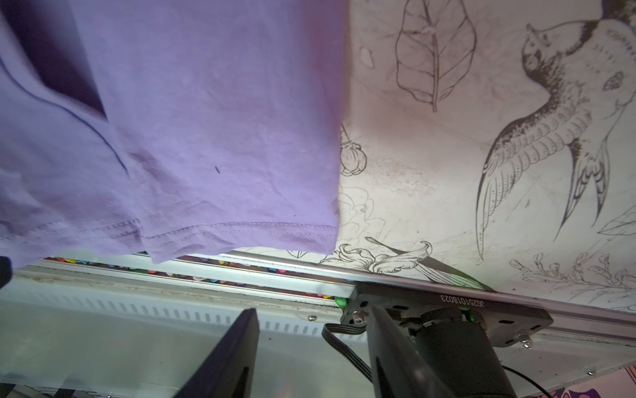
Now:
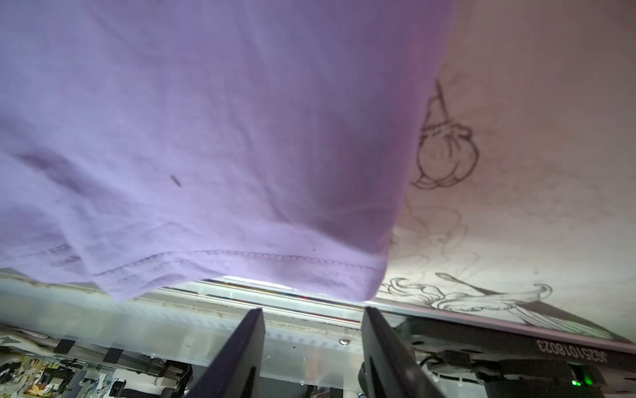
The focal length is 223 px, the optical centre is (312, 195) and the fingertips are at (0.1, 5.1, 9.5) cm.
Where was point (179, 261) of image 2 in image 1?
[202, 233]
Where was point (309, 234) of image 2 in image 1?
[292, 203]
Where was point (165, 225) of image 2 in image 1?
[200, 203]
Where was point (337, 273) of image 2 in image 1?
[309, 233]
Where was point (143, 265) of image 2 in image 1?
[179, 234]
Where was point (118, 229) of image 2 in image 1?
[171, 204]
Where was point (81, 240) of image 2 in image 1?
[147, 210]
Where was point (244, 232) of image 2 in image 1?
[252, 205]
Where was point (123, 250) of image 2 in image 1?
[170, 220]
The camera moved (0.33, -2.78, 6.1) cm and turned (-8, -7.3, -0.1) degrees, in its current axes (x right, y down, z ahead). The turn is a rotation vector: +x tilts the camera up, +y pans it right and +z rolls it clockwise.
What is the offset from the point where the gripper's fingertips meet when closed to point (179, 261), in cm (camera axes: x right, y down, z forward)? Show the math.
Same point in image 1: (202, 233)
Lens distortion: small
With the camera's turn undone = (202, 233) rotated by (8, 7.3, 0.1) degrees = (237, 200)
Parallax in y = 200 - 261 = -61 px
Pixels from centre = 200 - 195 = 5 px
Depth = (focal length * move down - pixels from centre * move ahead) / parallax = (223 * (-2.78) - 5 * 6.1) / (-61) = (-619.94 - 30.5) / (-61) = -650.44 / (-61) = 10.7 cm
Right of the camera ≈ -6.4 cm
Down from the camera ≈ 3.0 cm
Offset = (right, down, depth) - fingertips = (-6.4, 3.0, 10.7) - (0.1, 5.1, 9.5) = (-6.5, -2.1, 1.2) cm
Is that point where the fingertips would close? no
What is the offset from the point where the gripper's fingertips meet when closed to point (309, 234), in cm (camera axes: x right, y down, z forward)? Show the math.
Same point in image 1: (292, 203)
Lens distortion: small
With the camera's turn undone = (292, 203) rotated by (8, 7.3, 0.1) degrees = (321, 172)
Parallax in y = 172 - 234 = -62 px
Pixels from centre = 172 - 195 = -23 px
Depth = (focal length * move down - pixels from centre * move ahead) / parallax = (223 * (-2.78) - (-23) * 6.1) / (-62) = (-619.94 - (-140.3)) / (-62) = -479.64 / (-62) = 7.7 cm
Right of the camera = (x - centre x) * depth / focal length = (309 - 312) * 7.7 / 223 = -0.1 cm
Down from the camera = (y - centre y) * depth / focal length = (234 - 195) * 7.7 / 223 = 1.3 cm
Offset = (right, down, depth) - fingertips = (-0.1, 1.3, 7.7) - (0.1, 5.1, 9.5) = (-0.2, -3.8, -1.8) cm
Is that point where the fingertips would close? no
